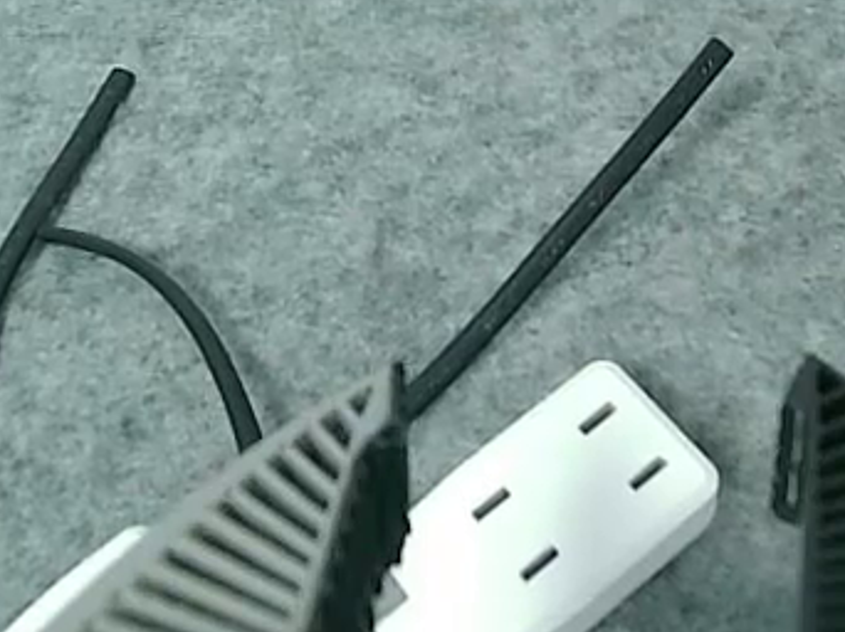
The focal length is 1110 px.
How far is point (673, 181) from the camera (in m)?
0.23
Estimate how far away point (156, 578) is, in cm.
9.0
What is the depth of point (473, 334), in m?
0.21
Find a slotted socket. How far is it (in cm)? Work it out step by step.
Location: (559, 544)
Edge pixels: (464, 461), (601, 620)
Apparent span = sqrt((601 - 464)^2 + (620 - 461)^2) = 210 px
Actual span: about 3.3 cm
Distance = focal length * actual span / apparent span = 1110 * 3.3 / 210 = 17.4 cm
